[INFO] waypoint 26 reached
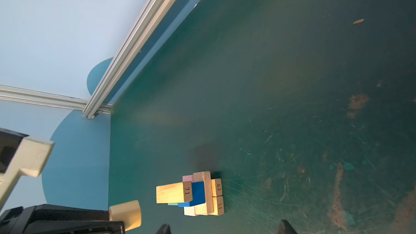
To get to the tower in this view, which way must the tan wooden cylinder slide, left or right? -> Right
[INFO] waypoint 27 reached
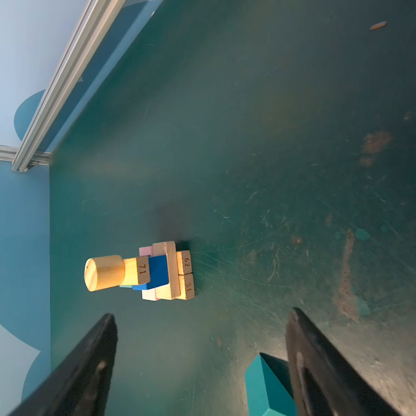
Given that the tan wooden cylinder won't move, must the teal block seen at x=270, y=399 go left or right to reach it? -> Left
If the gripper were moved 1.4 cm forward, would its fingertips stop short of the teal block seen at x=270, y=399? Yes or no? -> Yes
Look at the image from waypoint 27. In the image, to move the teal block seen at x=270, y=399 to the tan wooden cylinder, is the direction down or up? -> Up
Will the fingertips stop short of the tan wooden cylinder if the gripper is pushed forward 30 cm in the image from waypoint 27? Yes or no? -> No
